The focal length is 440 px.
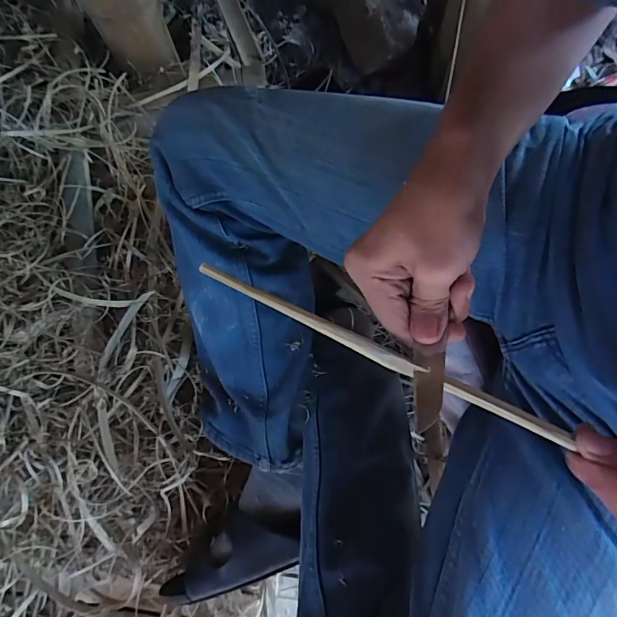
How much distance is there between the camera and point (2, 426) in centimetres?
54.4

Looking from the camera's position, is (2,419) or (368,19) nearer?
(2,419)

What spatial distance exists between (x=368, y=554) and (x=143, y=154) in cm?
61.4

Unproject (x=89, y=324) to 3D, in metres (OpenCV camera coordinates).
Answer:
(-0.283, 0.021, 0.571)

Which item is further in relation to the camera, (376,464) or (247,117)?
(376,464)

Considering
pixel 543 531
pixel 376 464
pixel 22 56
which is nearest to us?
pixel 543 531

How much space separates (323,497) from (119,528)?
275 millimetres

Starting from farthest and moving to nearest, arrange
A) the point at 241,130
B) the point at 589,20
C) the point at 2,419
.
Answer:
1. the point at 2,419
2. the point at 241,130
3. the point at 589,20

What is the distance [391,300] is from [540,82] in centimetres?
17.8

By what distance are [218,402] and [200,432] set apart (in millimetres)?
56

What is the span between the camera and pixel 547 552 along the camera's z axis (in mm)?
321

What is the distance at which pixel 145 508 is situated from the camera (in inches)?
21.80

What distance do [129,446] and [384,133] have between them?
48.5 centimetres

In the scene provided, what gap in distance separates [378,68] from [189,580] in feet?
2.598

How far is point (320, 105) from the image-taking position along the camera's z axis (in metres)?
0.403

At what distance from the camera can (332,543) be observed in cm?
42.1

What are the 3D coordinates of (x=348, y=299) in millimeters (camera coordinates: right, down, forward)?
(53, -13, 590)

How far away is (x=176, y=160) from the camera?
1.386ft

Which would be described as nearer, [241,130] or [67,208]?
[241,130]

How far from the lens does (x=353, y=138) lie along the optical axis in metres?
0.383

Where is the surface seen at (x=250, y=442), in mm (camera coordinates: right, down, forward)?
(-69, 160, 529)

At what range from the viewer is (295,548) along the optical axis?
0.523 meters

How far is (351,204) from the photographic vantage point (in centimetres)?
39.1
